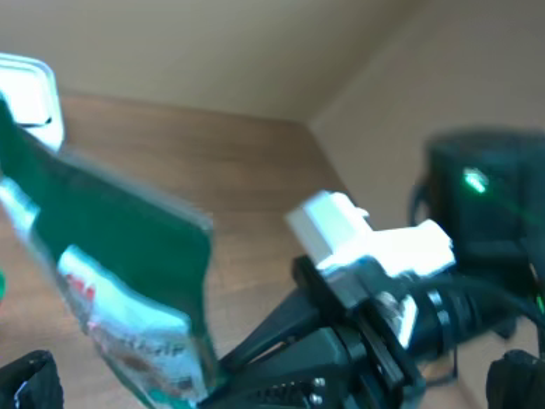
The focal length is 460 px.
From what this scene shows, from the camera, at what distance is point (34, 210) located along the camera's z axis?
18.0 centimetres

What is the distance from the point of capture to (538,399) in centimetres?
8.1

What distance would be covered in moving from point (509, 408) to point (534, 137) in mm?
189

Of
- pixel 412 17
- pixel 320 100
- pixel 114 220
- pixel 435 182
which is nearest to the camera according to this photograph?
pixel 114 220

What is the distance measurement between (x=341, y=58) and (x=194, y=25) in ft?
1.20

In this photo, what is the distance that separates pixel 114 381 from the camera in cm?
51.3

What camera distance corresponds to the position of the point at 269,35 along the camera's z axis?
2.704 feet

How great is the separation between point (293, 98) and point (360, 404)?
2.848 ft

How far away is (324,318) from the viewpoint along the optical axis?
0.24 metres

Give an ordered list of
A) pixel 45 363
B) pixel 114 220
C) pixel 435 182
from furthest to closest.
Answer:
pixel 435 182 → pixel 114 220 → pixel 45 363

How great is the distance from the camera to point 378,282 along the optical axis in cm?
19.1

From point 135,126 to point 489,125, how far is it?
66.2 centimetres

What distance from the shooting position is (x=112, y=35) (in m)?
0.68

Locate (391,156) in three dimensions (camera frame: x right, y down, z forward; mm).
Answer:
(269, -109, 1022)

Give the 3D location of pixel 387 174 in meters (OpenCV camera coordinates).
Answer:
(0.262, -0.068, 1.034)

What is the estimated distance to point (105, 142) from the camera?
0.72 m

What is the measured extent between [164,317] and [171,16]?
2.078 ft

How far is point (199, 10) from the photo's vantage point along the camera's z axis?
0.71 m

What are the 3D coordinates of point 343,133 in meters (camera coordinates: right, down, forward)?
(0.172, -0.170, 1.095)

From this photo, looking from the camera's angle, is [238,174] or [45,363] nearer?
[45,363]

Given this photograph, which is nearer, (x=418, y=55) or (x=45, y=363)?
(x=45, y=363)

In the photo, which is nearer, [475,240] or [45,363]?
[45,363]

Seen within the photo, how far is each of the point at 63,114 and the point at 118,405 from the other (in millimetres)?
440
